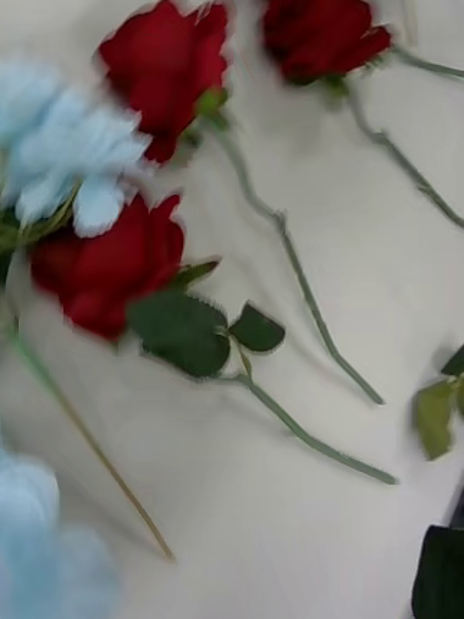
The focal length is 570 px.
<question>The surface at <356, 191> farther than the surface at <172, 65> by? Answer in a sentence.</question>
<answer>From the viewpoint, the surface at <356, 191> is farther than the surface at <172, 65> by approximately 14.8 cm.</answer>
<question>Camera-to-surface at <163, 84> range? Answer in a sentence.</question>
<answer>The range from the camera to the surface at <163, 84> is 29.4 cm.</answer>
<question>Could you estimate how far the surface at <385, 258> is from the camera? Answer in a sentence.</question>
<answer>By my estimate, the surface at <385, 258> is 45.1 cm from the camera.</answer>
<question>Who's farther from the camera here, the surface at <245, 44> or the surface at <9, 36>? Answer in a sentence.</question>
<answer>Out of the surface at <245, 44> and the surface at <9, 36>, the one further from the camera is the surface at <245, 44>.</answer>
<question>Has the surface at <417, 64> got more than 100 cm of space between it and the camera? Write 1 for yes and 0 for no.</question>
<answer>0</answer>
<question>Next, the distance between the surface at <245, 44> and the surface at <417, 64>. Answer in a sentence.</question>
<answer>Taking depth into account, the surface at <245, 44> and the surface at <417, 64> are 19.2 cm apart.</answer>
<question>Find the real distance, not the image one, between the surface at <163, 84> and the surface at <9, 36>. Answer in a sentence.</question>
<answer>The Euclidean distance from the surface at <163, 84> to the surface at <9, 36> measures 9.3 cm.</answer>
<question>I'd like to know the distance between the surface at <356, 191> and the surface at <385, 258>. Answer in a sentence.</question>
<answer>From the surface at <356, 191> to the surface at <385, 258> it is 5.8 cm.</answer>
